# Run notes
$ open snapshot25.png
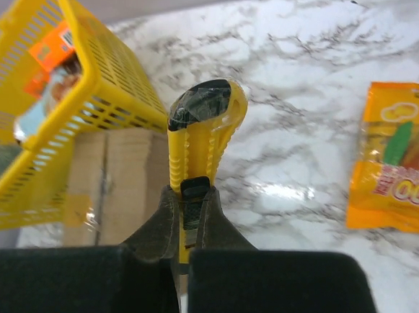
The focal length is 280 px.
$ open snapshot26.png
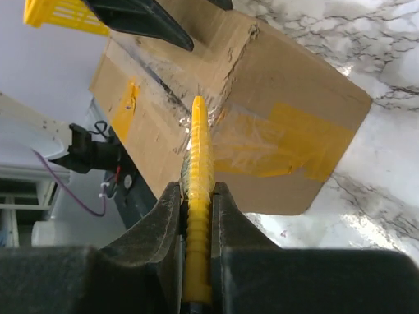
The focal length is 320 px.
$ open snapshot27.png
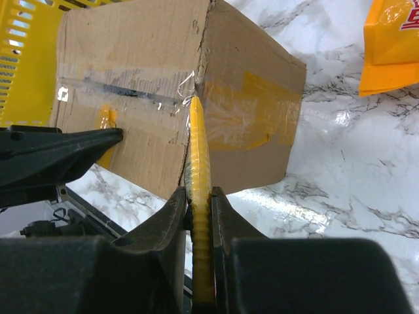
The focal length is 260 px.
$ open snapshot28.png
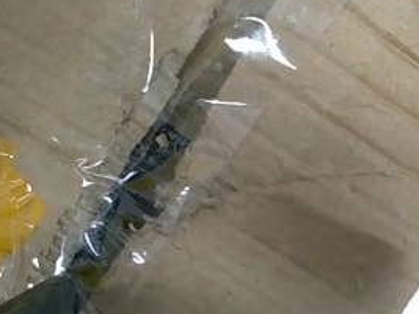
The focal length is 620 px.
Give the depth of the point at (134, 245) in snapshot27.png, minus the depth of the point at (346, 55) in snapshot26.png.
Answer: -27 centimetres
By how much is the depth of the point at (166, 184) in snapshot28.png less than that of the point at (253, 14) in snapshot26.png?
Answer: 31 centimetres
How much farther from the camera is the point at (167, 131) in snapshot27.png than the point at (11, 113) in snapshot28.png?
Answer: 4 centimetres
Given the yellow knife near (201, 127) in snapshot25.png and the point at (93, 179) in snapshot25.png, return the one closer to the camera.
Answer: the yellow knife near (201, 127) in snapshot25.png
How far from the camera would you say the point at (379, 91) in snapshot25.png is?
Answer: 35 centimetres
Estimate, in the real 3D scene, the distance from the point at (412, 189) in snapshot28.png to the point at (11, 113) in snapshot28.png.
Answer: 10 centimetres
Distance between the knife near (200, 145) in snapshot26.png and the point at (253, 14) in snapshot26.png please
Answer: 39 centimetres
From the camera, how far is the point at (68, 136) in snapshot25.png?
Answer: 45 centimetres
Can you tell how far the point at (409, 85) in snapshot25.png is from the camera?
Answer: 34 centimetres
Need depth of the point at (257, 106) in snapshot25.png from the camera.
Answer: 50 centimetres
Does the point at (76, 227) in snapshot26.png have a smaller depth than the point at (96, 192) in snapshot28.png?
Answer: no
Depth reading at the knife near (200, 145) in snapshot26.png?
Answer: 14 centimetres
